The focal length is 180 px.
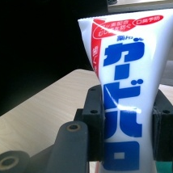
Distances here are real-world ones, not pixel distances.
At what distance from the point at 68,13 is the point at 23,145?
1152 millimetres

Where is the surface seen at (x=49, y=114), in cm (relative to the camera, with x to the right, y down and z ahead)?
(-10.1, 7.8, 50.5)

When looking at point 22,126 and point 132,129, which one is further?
point 22,126

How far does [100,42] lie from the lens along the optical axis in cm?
8.4

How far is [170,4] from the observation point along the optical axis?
1.091 metres

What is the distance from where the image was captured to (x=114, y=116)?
0.079 m

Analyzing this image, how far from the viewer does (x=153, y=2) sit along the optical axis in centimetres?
122.1

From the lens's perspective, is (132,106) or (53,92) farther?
(53,92)

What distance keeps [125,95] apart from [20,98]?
1.176 m

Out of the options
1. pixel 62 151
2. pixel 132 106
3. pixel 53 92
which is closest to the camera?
pixel 62 151

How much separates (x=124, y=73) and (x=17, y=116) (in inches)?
20.41

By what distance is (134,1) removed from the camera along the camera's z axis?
144.0 centimetres

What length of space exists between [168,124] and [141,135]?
13mm

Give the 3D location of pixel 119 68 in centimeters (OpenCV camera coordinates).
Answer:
(1.5, -0.8, 7.9)

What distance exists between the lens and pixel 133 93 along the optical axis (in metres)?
0.075

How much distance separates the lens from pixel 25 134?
45.6 centimetres

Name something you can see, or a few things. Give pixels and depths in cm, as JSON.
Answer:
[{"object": "tube", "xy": [129, 109], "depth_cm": 7.7}]

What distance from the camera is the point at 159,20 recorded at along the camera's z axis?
0.076m
